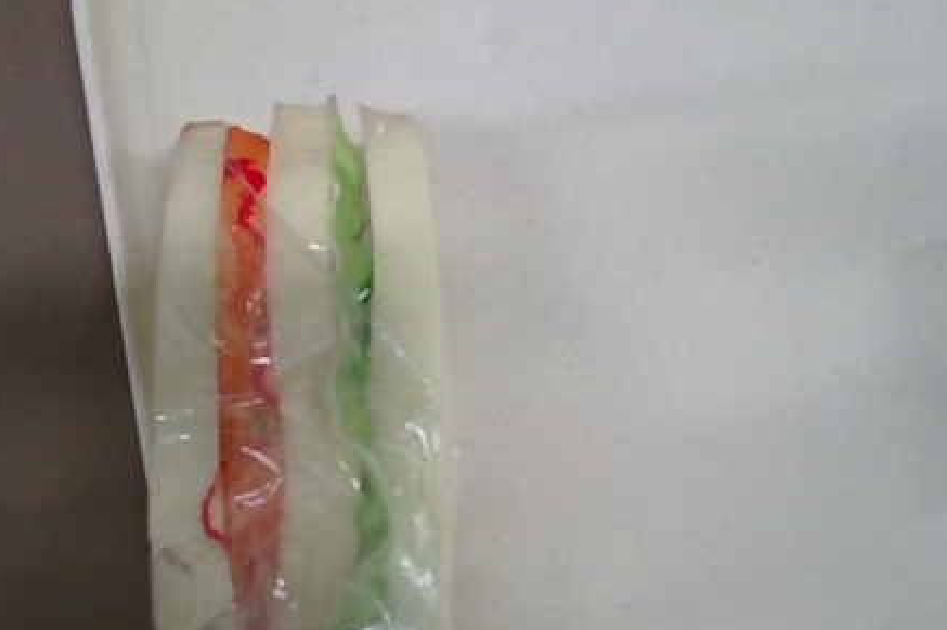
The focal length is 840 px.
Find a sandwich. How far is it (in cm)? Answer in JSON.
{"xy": [300, 475], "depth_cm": 10.7}
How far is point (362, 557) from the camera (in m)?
0.106
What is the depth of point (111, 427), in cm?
20.3
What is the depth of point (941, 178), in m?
0.217
